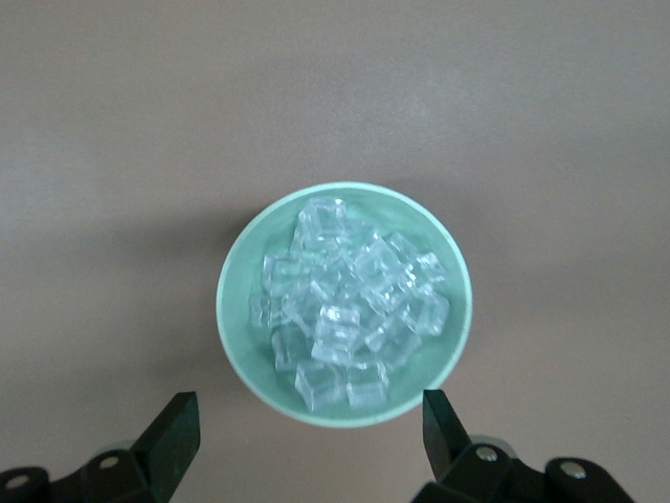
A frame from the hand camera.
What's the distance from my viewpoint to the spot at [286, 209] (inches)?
8.0 in
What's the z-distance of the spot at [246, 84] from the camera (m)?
0.238 m
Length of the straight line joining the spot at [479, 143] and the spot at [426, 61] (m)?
0.058 m
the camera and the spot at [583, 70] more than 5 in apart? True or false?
True
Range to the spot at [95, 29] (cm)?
23.0 cm
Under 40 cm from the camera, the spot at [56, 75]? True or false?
True
